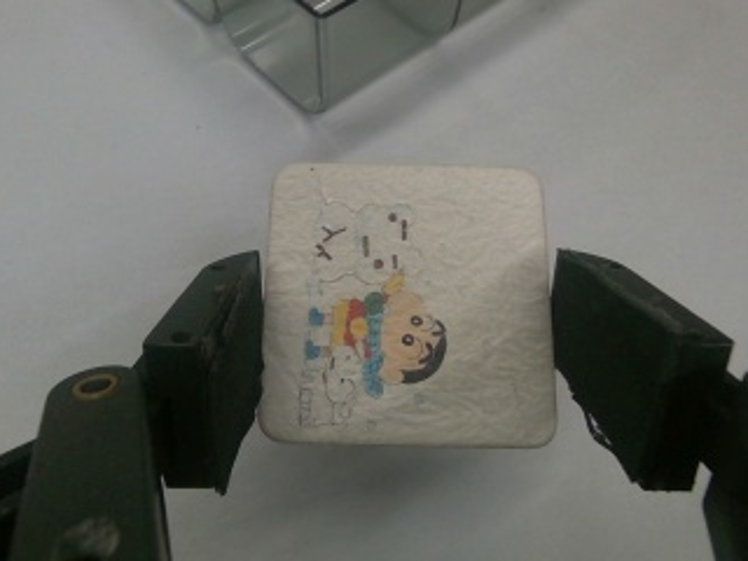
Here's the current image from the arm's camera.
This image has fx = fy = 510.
The white square coaster measures 5cm across.
The white square coaster has a depth from the camera of 9cm.
